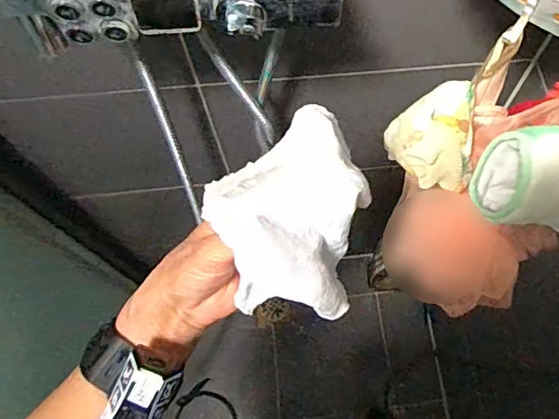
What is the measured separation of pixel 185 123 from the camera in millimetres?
743

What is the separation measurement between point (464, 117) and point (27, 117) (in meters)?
0.64

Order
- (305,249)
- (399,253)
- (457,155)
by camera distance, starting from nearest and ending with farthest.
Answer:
(305,249) → (457,155) → (399,253)

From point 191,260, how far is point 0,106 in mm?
549

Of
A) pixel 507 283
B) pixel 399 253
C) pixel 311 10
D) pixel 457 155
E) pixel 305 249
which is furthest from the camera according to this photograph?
pixel 399 253

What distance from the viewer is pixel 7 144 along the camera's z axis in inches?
31.19

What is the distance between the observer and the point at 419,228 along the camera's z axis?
577 mm

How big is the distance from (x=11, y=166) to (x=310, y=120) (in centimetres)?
62.5

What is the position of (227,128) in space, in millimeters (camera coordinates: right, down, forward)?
(-75, -124, 777)

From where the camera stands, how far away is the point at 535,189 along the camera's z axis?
15.30 inches

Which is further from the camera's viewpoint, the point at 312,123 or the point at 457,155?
the point at 457,155

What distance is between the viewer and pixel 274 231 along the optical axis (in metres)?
0.32

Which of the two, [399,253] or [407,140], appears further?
[399,253]

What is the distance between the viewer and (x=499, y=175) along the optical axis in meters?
0.44

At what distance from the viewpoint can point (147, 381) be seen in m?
0.32

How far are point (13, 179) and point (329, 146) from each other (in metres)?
0.66

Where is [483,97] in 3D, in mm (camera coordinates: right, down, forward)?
(193, -106, 452)

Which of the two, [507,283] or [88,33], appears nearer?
[88,33]

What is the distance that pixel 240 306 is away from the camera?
376 mm

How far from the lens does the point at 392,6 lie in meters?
0.55

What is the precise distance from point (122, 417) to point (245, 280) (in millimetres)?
107

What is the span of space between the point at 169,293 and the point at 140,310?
0.03 metres

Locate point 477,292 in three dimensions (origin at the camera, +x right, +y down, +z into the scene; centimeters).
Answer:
(21.2, 8.9, 52.0)
